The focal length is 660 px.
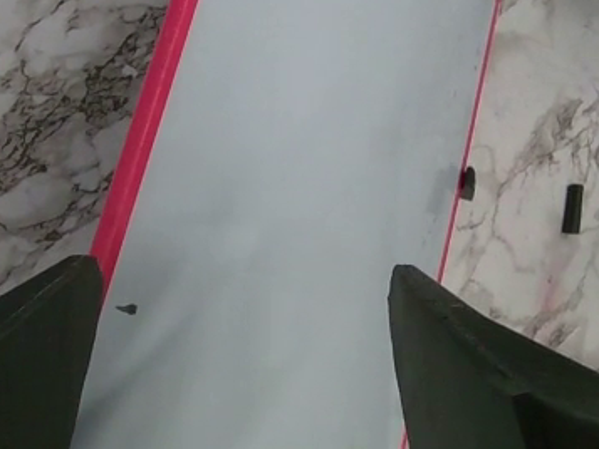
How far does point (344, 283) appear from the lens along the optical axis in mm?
283

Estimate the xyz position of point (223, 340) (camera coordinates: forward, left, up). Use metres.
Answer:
(0.201, 0.023, -0.035)

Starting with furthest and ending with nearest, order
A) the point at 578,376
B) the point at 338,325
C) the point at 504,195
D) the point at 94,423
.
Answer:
1. the point at 504,195
2. the point at 338,325
3. the point at 94,423
4. the point at 578,376

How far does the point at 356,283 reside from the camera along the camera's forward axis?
11.64 inches

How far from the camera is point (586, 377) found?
0.089m

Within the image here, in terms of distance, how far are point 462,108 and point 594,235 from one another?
0.758 feet

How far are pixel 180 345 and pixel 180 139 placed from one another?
57mm

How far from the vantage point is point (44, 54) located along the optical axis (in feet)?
1.019

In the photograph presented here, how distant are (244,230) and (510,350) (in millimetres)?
115

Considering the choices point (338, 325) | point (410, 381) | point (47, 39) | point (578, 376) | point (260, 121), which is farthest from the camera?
point (47, 39)

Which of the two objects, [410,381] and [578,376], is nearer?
[578,376]

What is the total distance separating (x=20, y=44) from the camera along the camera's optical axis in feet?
0.997

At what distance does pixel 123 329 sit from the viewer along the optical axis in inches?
6.23

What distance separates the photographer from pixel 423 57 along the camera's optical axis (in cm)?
33.0

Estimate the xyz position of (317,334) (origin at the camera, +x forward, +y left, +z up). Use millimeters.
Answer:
(265, -7, -44)

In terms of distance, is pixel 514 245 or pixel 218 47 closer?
pixel 218 47

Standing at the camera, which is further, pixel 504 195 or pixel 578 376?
pixel 504 195

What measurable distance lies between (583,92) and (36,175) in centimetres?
45.3

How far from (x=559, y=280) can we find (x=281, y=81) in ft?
1.335

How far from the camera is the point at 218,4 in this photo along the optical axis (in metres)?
0.173

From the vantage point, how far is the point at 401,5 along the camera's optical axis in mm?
292

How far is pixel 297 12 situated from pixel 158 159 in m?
0.080

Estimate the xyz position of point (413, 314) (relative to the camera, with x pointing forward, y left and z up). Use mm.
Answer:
(130, -22, -17)
